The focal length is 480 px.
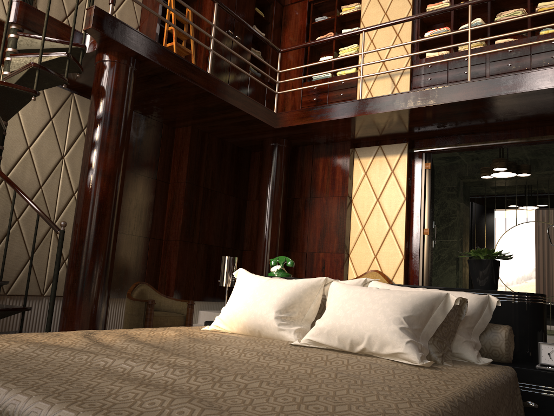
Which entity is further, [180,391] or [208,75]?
[208,75]

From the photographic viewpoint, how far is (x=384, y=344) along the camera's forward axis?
1.66 meters

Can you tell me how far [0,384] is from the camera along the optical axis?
3.17 feet

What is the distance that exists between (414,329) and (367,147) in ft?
12.0

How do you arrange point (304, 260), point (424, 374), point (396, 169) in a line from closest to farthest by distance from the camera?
point (424, 374), point (396, 169), point (304, 260)

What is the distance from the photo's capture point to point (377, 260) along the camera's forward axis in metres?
4.90

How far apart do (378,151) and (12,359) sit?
4.35 metres

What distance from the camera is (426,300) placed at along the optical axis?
1756 millimetres

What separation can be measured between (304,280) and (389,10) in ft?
13.9

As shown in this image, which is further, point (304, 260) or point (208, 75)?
point (304, 260)

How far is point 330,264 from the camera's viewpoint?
16.6 feet

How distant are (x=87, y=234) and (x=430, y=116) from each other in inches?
120

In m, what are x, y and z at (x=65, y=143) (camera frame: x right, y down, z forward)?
(-1.84, -0.56, 4.16)

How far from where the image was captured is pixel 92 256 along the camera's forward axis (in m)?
3.29

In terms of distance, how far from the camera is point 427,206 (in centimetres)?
487

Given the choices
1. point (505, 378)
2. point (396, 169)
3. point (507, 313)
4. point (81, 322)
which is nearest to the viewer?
point (505, 378)

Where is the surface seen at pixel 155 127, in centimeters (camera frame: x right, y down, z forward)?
(-127, -84, 498)

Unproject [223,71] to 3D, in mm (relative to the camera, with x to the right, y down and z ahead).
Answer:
(-584, -1497, 5256)

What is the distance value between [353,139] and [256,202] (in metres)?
1.40

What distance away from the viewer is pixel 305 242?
5293 millimetres

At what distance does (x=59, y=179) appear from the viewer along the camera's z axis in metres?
4.10

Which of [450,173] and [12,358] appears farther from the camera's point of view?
[450,173]

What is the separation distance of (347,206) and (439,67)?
5.57 feet
